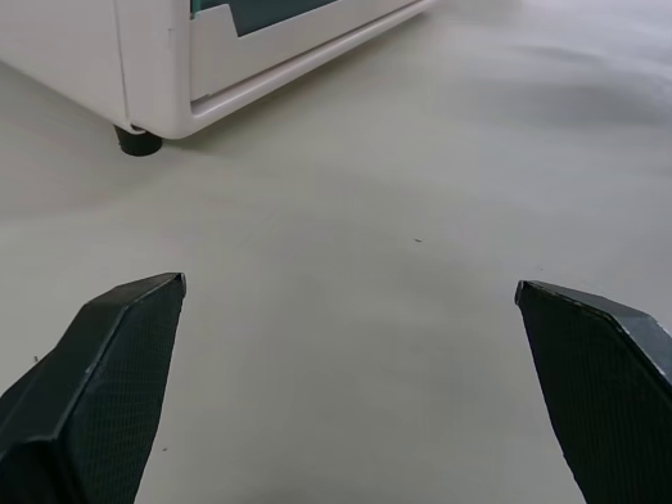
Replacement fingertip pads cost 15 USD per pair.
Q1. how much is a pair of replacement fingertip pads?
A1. 15 USD per pair

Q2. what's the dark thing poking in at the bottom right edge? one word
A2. gripper

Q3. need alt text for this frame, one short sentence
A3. Two dark gripper fingers held open over a pale, mostly bare surface, with part of a white appliance-like object behind.

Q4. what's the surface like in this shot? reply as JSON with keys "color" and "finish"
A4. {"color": "off-white", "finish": "smooth"}

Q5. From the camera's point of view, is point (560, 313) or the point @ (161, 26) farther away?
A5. The point @ (161, 26).

